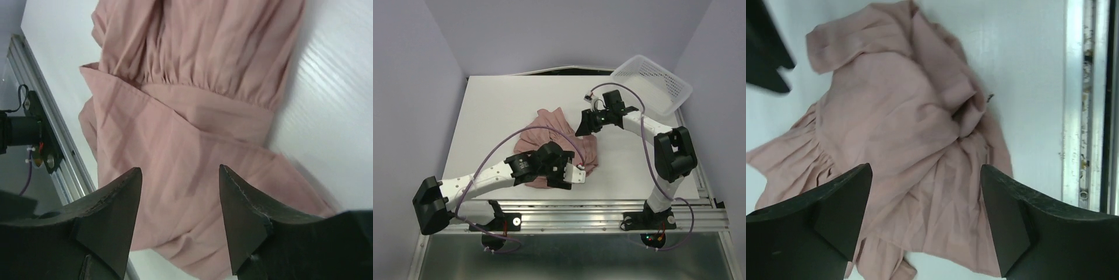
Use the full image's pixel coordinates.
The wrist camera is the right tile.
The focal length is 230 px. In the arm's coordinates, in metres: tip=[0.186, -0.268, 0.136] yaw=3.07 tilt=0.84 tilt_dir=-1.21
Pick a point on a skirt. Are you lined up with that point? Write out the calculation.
Skirt: pixel (897, 116)
Where the gripper would land if lowered vertically: (971, 144)
Offset right in the image ≈ -0.064 m
Offset up in the image ≈ 0.030 m
Image right, in the arm's axes = (cos(yaw), sin(yaw)) = (cos(3.07), sin(3.07)) = (-0.997, 0.072)
Image up, in the arm's axes = (-sin(yaw), cos(yaw)) = (-0.072, -0.997)
Move = offset right × image right + offset up × image up = -0.064 × (-0.997, 0.072) + 0.030 × (-0.072, -0.997) = (0.062, -0.035) m
Goal = tip + move = (0.186, -0.268) + (0.062, -0.035) = (0.248, -0.303) m
Length of the move = √(0.062² + (-0.035)²) = 0.071 m
Lined up (within 0.02 m)? 0.071 ≥ 0.02, so no
